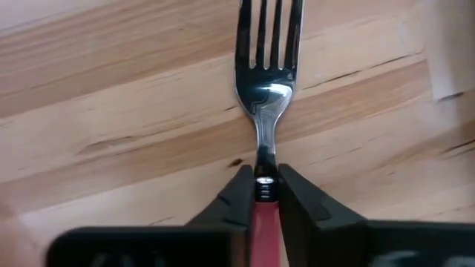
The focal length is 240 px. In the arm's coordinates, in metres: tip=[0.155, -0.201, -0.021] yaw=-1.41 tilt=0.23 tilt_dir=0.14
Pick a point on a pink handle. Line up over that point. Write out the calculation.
Pink handle: pixel (266, 231)
Spot straight below the gripper: (264, 175)
Error right in the picture ≈ -0.001 m
Error up in the picture ≈ -0.019 m
Picture right, in the arm's axes = (cos(yaw), sin(yaw)) = (cos(-1.41), sin(-1.41)) = (0.160, -0.987)
Picture up, in the arm's axes = (-sin(yaw), cos(yaw)) = (0.987, 0.160)
Move = error right * picture right + error up * picture up = -0.001 * (0.160, -0.987) + (-0.019) * (0.987, 0.160) = (-0.019, -0.002) m
New position = tip + move = (0.155, -0.201) + (-0.019, -0.002) = (0.136, -0.203) m
Distance to move = sqrt((-0.019)^2 + (-0.002)^2) = 0.019 m
Lined up before the move (within 0.02 m)? 0.019 < 0.02, so yes
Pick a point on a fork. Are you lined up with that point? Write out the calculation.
Fork: pixel (269, 81)
Spot straight below the gripper: (264, 175)
Error right in the picture ≈ 0.001 m
Error up in the picture ≈ 0.041 m
Picture right, in the arm's axes = (cos(yaw), sin(yaw)) = (cos(-1.41), sin(-1.41)) = (0.160, -0.987)
Picture up, in the arm's axes = (-sin(yaw), cos(yaw)) = (0.987, 0.160)
Move = error right * picture right + error up * picture up = 0.001 * (0.160, -0.987) + 0.041 * (0.987, 0.160) = (0.041, 0.006) m
New position = tip + move = (0.155, -0.201) + (0.041, 0.006) = (0.196, -0.195) m
Distance to move = sqrt(0.041^2 + 0.006^2) = 0.041 m
Lined up (within 0.02 m)? 0.041 >= 0.02, so no
